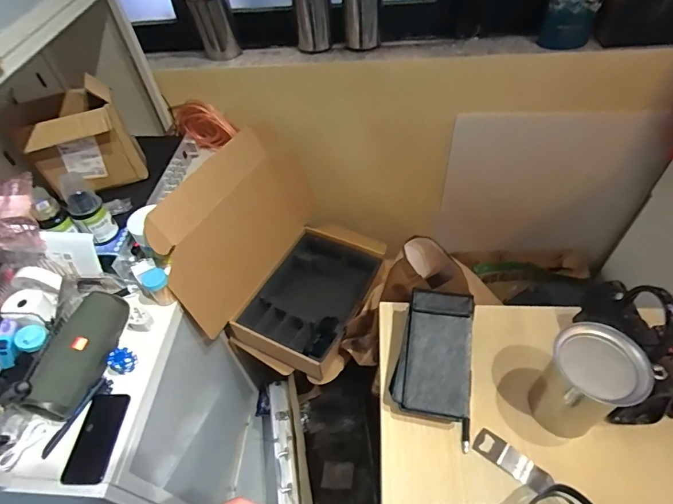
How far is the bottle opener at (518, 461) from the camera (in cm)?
61.9
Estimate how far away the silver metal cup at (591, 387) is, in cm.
61.1
